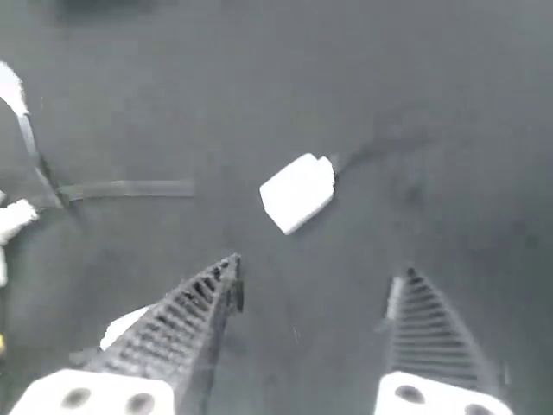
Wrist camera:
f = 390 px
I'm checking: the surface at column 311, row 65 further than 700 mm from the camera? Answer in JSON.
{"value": false}
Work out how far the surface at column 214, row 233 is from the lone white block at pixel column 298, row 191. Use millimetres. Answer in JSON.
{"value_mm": 71}
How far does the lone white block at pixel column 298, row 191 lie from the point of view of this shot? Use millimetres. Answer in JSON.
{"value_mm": 290}
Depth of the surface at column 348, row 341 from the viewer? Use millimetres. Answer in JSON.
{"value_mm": 271}
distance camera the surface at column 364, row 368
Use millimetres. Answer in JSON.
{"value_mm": 267}
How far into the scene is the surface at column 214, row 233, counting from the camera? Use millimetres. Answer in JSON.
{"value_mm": 295}
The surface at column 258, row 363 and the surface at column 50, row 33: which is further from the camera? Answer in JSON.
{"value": "surface at column 50, row 33"}
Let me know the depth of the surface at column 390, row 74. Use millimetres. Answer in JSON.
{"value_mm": 309}
